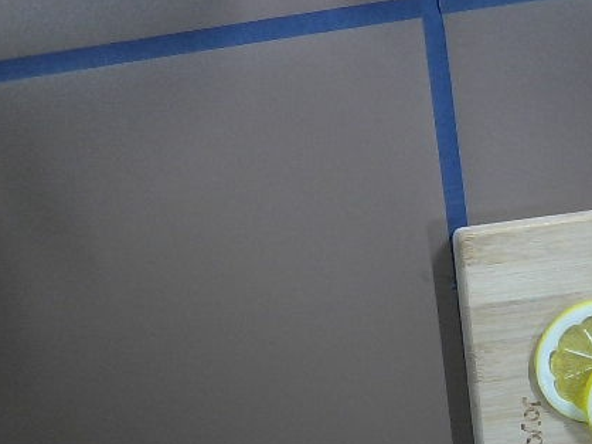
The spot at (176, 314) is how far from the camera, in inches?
Maybe 13.0 in.
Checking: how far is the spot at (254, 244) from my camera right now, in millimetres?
326 mm or so.
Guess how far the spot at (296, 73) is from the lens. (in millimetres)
Estimated at 319 mm.
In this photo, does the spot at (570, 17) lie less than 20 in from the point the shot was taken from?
yep
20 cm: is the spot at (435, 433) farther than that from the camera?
yep
